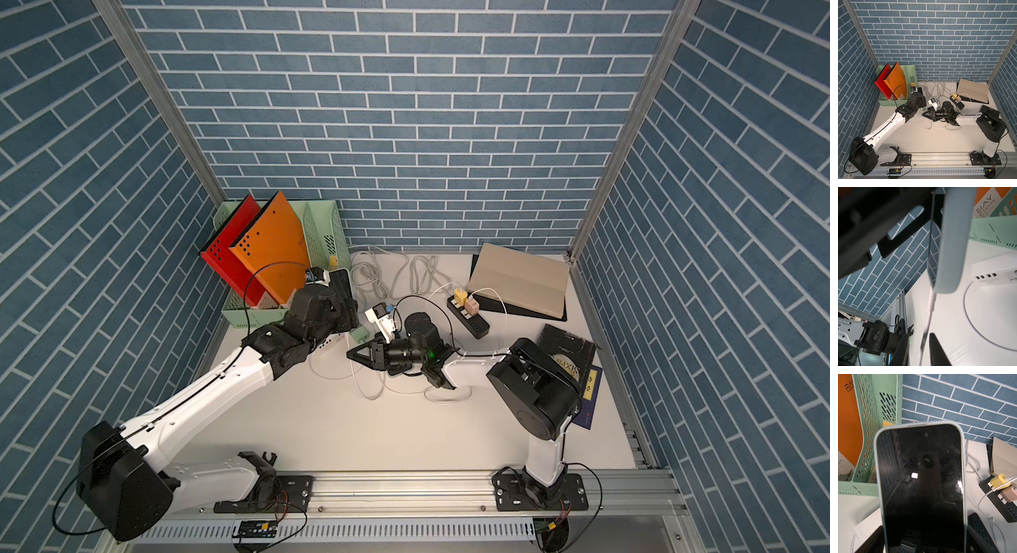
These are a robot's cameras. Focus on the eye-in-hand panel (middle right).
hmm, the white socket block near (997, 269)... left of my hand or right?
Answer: For alignment with the white socket block near (997, 269), the direction of travel is right.
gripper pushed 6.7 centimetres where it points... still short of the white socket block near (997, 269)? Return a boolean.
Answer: true
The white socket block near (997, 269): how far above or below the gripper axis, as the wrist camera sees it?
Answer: To bring the jaws onto the white socket block near (997, 269) vertically in the wrist view, the gripper should travel 2.0 centimetres up.
